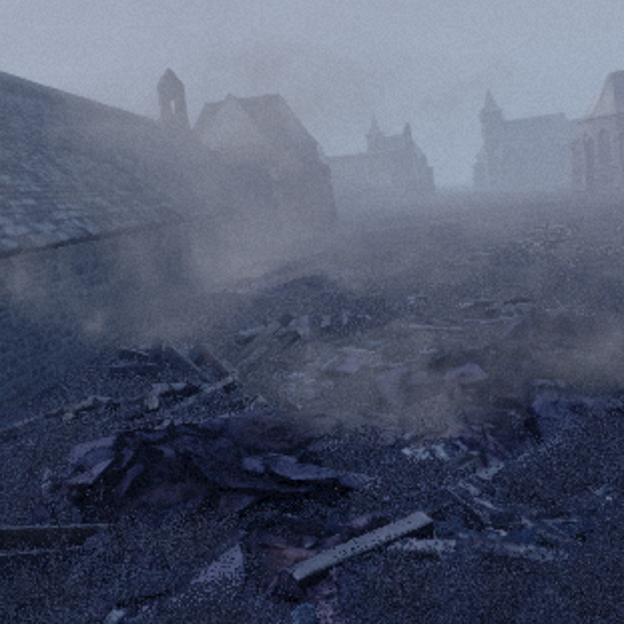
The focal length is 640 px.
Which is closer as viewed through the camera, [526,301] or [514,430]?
[514,430]

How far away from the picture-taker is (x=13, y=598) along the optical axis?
528 cm

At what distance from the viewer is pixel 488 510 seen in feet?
19.9

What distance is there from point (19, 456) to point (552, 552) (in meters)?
5.96

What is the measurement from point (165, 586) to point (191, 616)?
111 centimetres

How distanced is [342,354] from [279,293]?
10319 mm

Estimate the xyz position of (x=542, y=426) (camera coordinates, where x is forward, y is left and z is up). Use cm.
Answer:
(744, -254, -126)

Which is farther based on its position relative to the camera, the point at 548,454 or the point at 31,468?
the point at 31,468

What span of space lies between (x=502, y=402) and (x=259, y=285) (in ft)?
49.2

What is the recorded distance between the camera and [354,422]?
8158 mm

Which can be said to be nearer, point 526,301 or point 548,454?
point 548,454

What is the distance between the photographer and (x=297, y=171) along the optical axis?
5319cm

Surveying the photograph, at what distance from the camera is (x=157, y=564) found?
219 inches

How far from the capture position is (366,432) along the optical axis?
25.3 ft

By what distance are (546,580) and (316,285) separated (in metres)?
17.2

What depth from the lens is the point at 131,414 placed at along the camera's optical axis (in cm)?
908

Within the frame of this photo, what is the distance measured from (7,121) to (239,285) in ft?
30.3

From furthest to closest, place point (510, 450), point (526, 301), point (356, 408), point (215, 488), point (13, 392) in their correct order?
point (526, 301), point (13, 392), point (356, 408), point (510, 450), point (215, 488)

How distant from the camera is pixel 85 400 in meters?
9.92

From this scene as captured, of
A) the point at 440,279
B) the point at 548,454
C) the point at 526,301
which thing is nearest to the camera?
the point at 548,454

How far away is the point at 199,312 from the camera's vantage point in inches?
692

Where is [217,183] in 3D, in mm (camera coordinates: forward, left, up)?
(35052, 5331, 7158)

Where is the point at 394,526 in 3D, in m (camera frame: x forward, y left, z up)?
(5.86, -0.70, -1.90)
